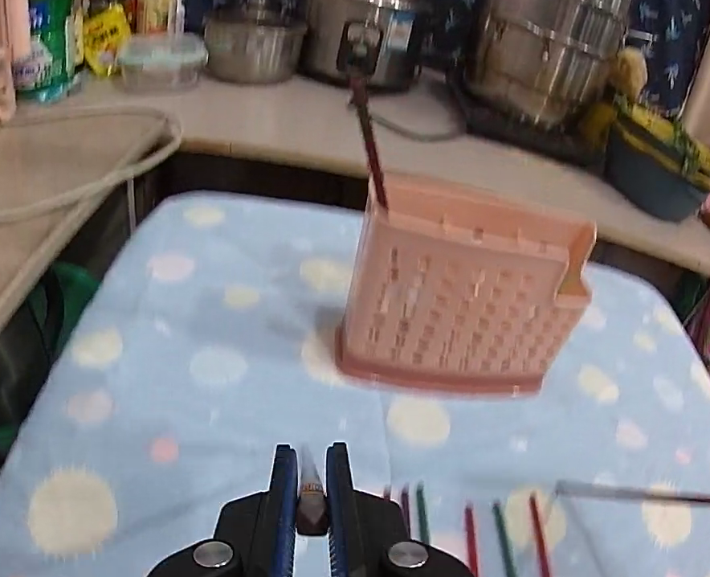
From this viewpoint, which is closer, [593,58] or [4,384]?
[4,384]

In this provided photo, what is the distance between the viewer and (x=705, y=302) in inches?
33.86

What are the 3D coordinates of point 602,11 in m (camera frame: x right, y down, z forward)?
(0.424, -0.470, 0.661)

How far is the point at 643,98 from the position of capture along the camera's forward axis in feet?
3.158

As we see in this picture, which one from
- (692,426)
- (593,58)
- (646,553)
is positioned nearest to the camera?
(646,553)

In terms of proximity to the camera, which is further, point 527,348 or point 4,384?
point 4,384

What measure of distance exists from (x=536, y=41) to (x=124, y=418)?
2.590ft

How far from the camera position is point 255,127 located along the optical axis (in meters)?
0.669

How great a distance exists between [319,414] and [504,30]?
28.06 inches

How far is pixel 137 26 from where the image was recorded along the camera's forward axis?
0.844 meters

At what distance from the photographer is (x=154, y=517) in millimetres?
266

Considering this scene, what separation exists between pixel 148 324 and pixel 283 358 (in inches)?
4.70

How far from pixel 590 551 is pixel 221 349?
0.332m

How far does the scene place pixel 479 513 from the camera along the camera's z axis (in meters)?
0.313

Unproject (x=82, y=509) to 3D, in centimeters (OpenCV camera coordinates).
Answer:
(-17.1, 13.9, 25.5)

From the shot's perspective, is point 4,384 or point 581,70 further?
point 581,70

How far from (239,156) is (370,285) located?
0.376 m

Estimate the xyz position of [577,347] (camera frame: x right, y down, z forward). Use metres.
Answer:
(0.234, 0.058, 0.480)

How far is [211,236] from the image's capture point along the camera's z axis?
508 mm

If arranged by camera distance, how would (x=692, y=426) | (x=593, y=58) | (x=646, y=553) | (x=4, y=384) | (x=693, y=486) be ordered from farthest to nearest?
(x=593, y=58), (x=4, y=384), (x=692, y=426), (x=693, y=486), (x=646, y=553)

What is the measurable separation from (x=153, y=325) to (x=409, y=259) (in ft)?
0.730

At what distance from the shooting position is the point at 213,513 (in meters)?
0.278

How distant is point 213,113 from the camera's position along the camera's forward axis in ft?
2.253
